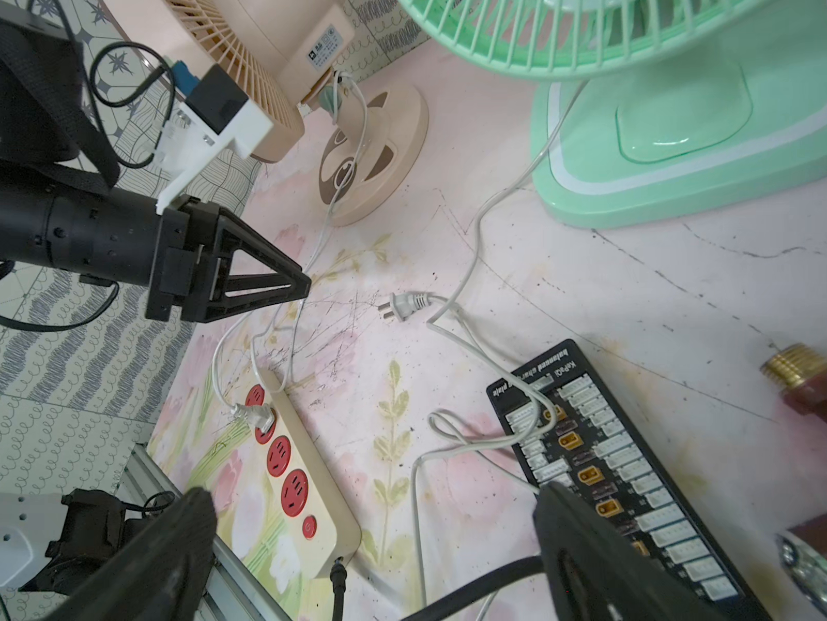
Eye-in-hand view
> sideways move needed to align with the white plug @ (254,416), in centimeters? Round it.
That's 13 cm to the left.
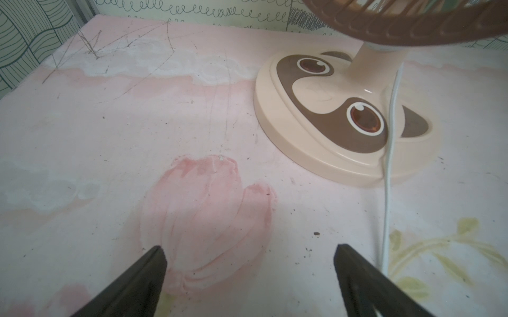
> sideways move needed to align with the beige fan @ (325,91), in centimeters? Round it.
That's 8 cm to the right.
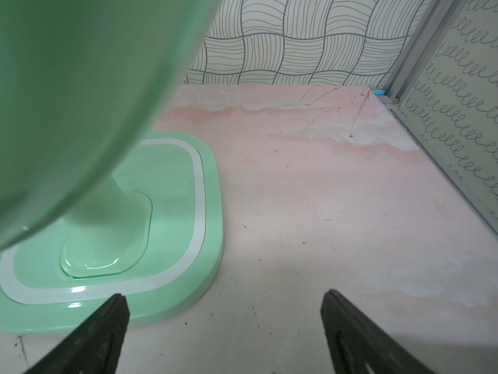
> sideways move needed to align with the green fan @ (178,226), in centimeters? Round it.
That's 4 cm to the left.
